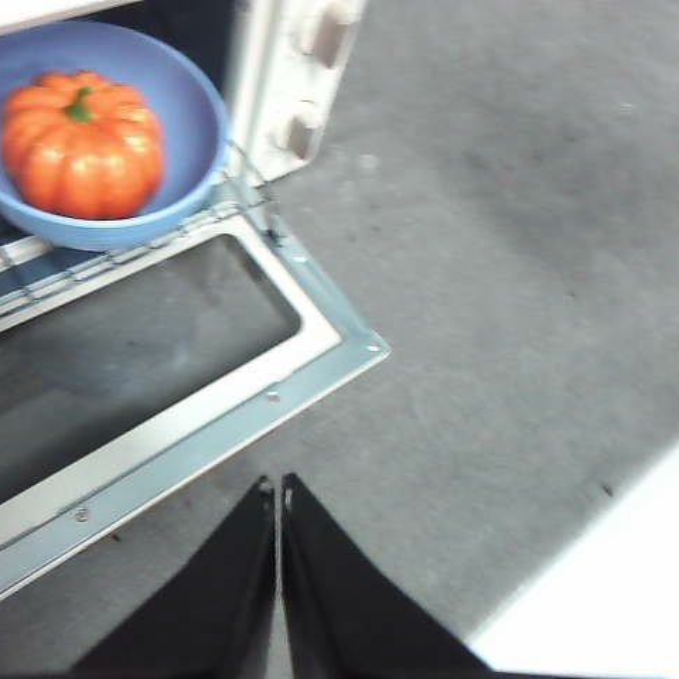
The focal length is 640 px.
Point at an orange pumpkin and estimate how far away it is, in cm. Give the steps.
Position in the image: (81, 135)
Edge pixels: (0, 144), (160, 144)
Apparent size = 160 - 0 = 160 px
True size ≈ 7.6 cm
Distance = focal length * true size / apparent size = 640 * 7.6 / 160 = 30.4 cm
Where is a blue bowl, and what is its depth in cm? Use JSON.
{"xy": [188, 106], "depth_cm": 36.3}
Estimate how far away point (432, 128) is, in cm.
58.2
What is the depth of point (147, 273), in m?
0.444
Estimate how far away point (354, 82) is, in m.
0.589
